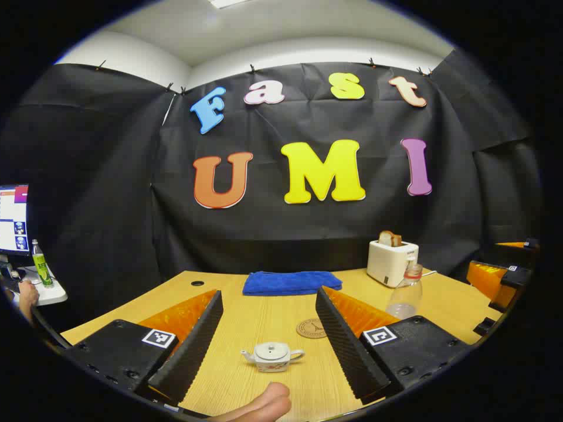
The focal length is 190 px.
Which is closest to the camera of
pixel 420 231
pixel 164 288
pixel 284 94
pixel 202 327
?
pixel 202 327

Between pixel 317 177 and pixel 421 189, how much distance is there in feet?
1.537

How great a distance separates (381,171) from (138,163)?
1.133 metres

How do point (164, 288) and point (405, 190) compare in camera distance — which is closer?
point (164, 288)

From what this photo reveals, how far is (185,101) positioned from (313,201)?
1050 mm

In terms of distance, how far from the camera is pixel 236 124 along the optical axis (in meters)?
0.827

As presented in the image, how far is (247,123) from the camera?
0.818 metres

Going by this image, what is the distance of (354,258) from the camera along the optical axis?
701mm

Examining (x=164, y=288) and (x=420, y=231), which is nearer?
(x=164, y=288)

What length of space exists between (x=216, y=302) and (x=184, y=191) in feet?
2.657

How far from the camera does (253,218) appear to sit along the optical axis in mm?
744

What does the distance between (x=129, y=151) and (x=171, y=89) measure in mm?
658

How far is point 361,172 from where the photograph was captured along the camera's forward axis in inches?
27.62

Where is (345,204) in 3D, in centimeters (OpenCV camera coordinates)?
(24.9, -3.1, 70.4)

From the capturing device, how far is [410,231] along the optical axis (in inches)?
26.01

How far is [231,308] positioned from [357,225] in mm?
554

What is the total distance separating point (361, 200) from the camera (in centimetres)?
69.4

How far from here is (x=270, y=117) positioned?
2.606 feet

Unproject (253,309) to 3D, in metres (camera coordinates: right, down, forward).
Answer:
(-0.072, 0.305, 0.442)

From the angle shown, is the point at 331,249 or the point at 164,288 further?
the point at 331,249

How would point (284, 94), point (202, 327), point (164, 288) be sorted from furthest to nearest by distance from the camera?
point (284, 94), point (164, 288), point (202, 327)

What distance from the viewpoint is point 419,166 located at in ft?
2.097

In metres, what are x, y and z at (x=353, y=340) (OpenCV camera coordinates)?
(0.036, 0.071, 0.065)
